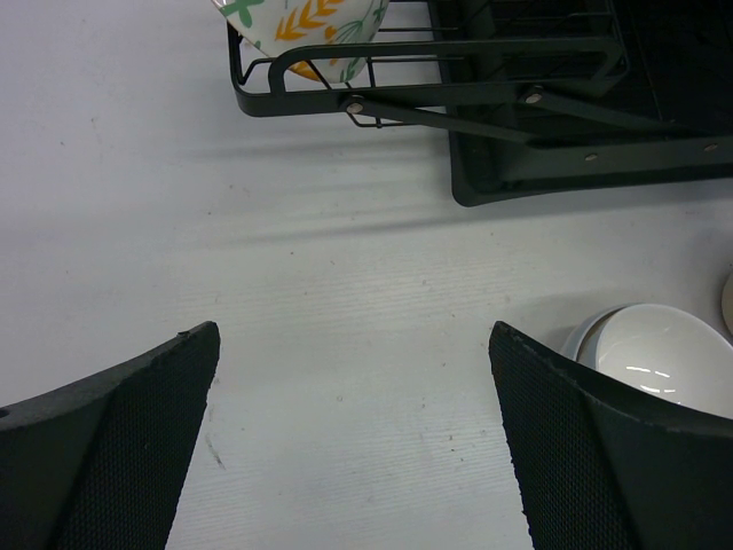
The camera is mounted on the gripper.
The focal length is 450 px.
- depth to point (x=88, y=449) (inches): 3.2
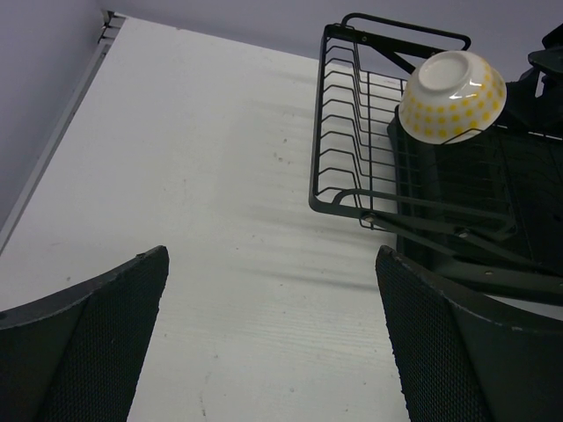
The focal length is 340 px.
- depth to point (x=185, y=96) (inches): 21.4
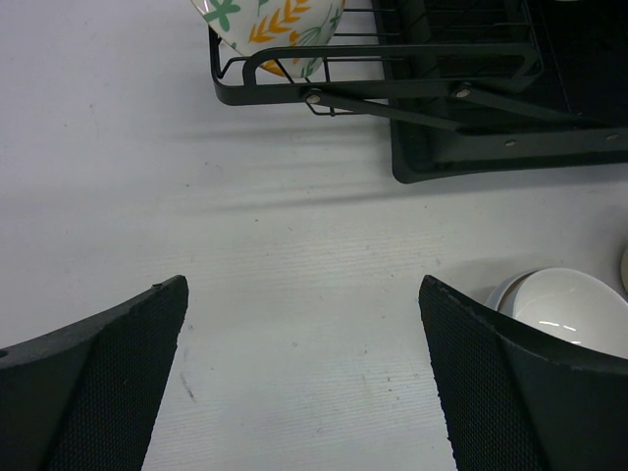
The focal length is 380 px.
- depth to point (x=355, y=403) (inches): 13.4
